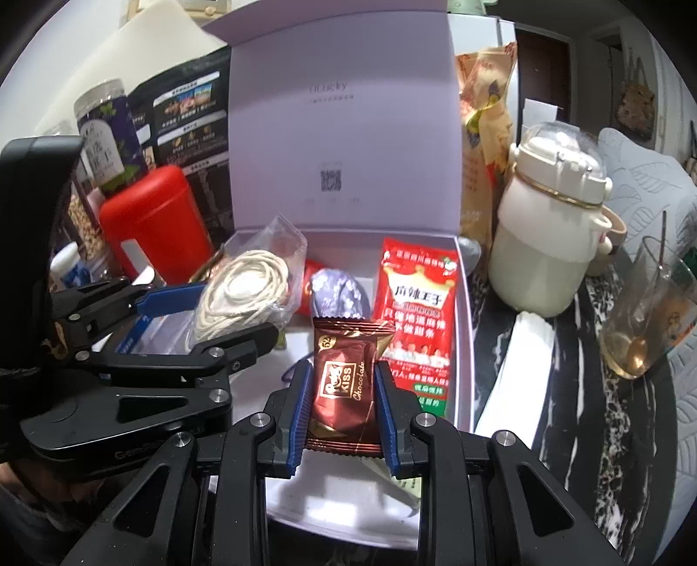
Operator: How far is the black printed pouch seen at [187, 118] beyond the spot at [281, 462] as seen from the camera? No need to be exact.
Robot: 146 mm
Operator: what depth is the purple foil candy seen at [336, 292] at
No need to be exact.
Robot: 187 mm
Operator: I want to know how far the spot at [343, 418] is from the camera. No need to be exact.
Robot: 105 mm
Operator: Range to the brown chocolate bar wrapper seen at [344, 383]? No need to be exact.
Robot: 114 mm
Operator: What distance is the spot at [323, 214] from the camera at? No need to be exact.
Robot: 233 mm
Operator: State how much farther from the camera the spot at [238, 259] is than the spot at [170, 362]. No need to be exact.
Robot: 73 mm
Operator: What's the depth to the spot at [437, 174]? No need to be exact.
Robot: 192 mm
